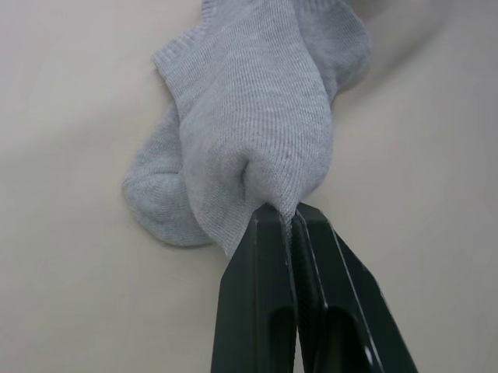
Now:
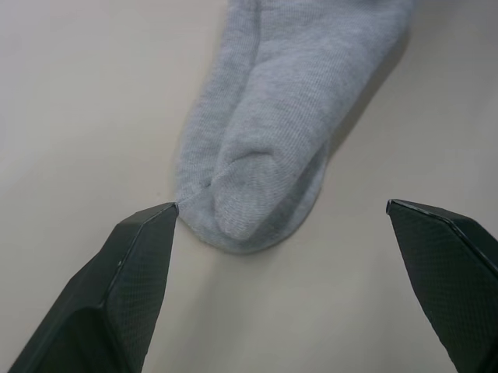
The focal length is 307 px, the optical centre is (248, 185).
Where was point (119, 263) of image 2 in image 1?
on the gripper
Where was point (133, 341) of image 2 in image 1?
on the gripper
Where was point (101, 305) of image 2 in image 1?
on the gripper
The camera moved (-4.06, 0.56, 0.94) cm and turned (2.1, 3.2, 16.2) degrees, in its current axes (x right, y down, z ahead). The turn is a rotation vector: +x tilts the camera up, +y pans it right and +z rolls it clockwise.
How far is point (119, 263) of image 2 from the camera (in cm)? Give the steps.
In image 1: it moves with the camera, so can't triangulate
Depth by eye ~ 6.2 cm
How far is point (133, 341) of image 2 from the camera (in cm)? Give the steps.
In image 1: it moves with the camera, so can't triangulate
Depth by eye ~ 6.3 cm
